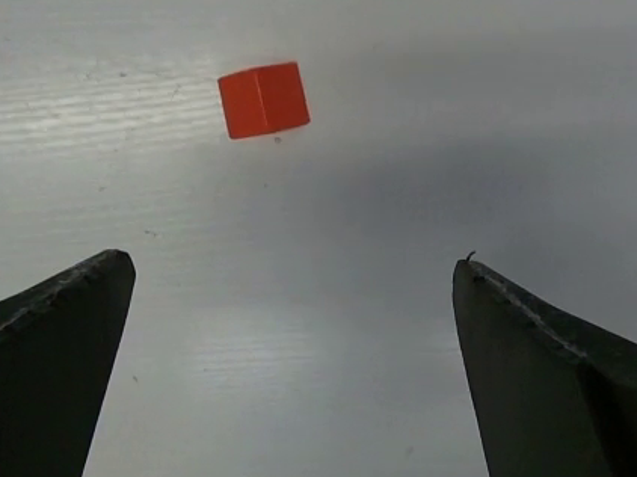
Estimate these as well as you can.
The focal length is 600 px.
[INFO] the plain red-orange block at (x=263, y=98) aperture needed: 3.8cm.
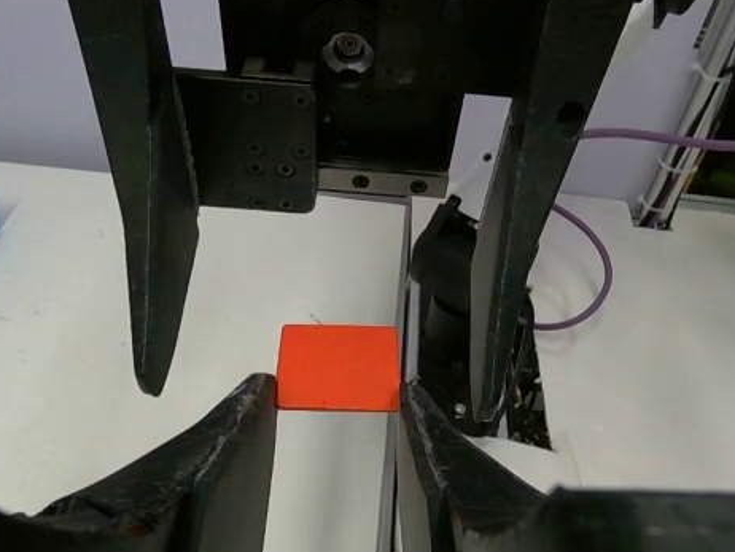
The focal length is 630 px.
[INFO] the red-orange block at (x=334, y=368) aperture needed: 3.0cm.
